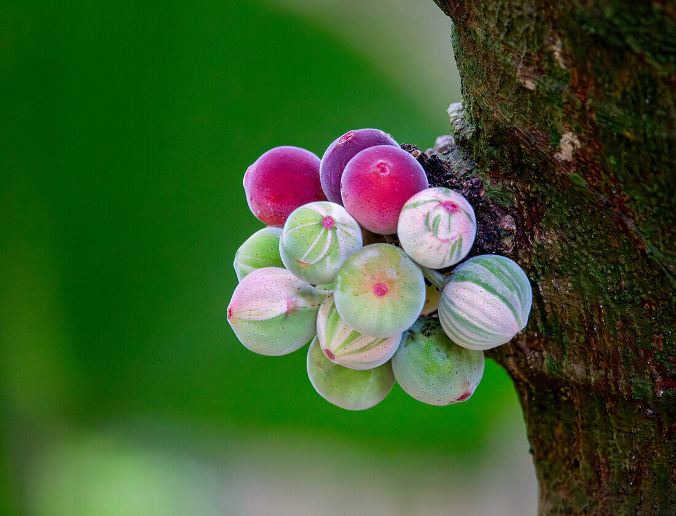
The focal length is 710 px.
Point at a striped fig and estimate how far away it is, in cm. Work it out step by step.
Position in the image: (379, 291)
Edge pixels: (377, 243), (382, 336)
Size in pixels = sqrt((382 - 377)^2 + (336 - 243)^2) = 93 px
Actual size: about 2.7 cm
Depth = focal length * actual size / size in pixels = 710 * 2.7 / 93 = 20.6 cm
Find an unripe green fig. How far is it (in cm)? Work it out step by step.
Position in the image: (485, 302)
Edge pixels: (453, 341), (516, 264)
Size in pixels = sqrt((516 - 453)^2 + (341 - 264)^2) = 99 px
Actual size: about 3.0 cm
Depth = focal length * actual size / size in pixels = 710 * 3.0 / 99 = 21.5 cm
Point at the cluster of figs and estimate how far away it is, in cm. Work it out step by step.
Position in the image: (371, 275)
Edge pixels: (244, 181), (482, 359)
Size in pixels = sqrt((482 - 244)^2 + (359 - 181)^2) = 297 px
Actual size: about 9.2 cm
Depth = focal length * actual size / size in pixels = 710 * 9.2 / 297 = 22.0 cm
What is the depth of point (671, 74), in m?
0.181
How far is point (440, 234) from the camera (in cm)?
20.4
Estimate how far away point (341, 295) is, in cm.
20.7
